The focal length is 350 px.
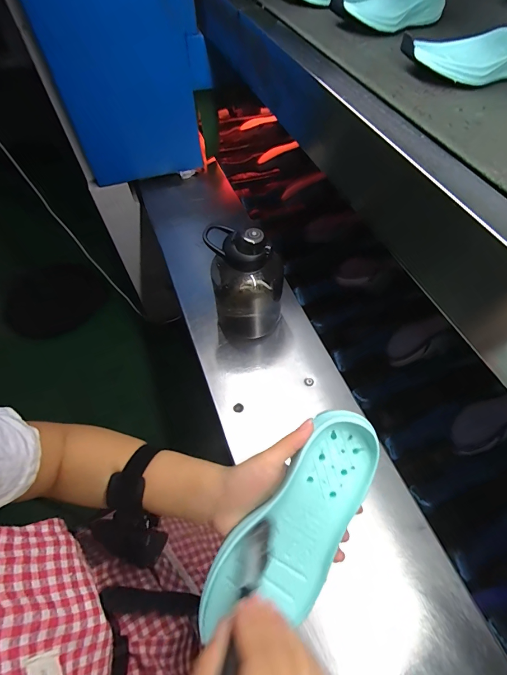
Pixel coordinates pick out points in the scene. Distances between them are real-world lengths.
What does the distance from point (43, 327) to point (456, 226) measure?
2.026 metres

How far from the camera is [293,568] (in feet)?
0.995

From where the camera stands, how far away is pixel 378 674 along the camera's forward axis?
0.432 meters

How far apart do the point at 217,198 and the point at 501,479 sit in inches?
40.19

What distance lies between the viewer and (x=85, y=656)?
0.805 feet

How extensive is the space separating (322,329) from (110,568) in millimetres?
539

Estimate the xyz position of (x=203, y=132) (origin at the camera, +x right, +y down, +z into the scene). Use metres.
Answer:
(-0.134, -0.575, 0.963)

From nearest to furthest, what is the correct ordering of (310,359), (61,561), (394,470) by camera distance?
1. (61,561)
2. (394,470)
3. (310,359)

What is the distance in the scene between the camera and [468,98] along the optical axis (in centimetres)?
37.3

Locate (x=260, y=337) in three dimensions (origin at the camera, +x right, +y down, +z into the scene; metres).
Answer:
(0.018, -0.003, 0.683)

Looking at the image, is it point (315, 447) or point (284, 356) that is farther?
point (284, 356)

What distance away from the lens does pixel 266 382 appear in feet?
2.088

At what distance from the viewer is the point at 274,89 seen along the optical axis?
0.550 meters

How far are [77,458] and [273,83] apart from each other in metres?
0.589

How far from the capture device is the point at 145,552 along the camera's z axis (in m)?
0.352

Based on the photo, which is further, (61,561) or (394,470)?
(394,470)

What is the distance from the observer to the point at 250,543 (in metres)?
0.296

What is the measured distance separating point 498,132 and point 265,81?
0.372 meters

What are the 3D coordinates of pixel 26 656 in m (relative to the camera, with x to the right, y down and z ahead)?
(-0.126, 0.180, 0.213)

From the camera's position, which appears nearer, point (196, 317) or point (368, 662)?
point (368, 662)

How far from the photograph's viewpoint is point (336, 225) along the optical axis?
89.8cm

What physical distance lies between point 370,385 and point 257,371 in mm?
235

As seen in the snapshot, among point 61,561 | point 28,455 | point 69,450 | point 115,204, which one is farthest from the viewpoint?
point 115,204
